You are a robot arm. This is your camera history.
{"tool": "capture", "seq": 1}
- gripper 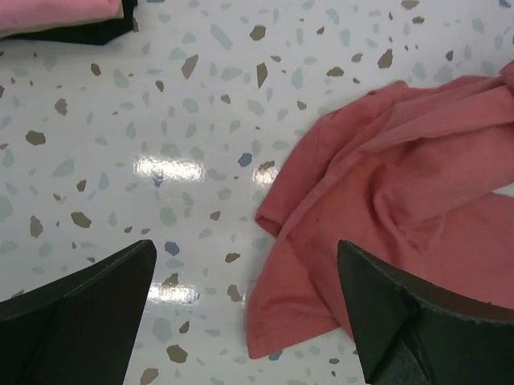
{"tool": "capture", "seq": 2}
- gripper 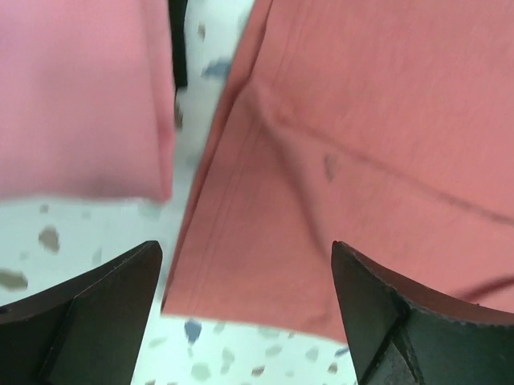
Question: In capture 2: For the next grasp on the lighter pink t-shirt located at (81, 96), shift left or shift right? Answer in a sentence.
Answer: To line up with the lighter pink t-shirt located at (81, 96), the gripper must shift left.

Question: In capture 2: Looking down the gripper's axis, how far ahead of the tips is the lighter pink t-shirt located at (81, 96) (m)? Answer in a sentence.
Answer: Only counting the approach direction, the lighter pink t-shirt located at (81, 96) is forward of the fingertip plane by 0.013 m.

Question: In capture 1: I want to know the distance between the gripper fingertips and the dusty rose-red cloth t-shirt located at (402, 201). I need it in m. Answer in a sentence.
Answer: The separation between the fingertips and the dusty rose-red cloth t-shirt located at (402, 201) measures 0.171 m.

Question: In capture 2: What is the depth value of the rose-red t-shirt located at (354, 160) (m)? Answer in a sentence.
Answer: The rose-red t-shirt located at (354, 160) sits 0.208 m from the camera.

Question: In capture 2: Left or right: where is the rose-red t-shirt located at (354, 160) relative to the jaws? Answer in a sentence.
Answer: Relative to the gripper, the rose-red t-shirt located at (354, 160) is on the right.

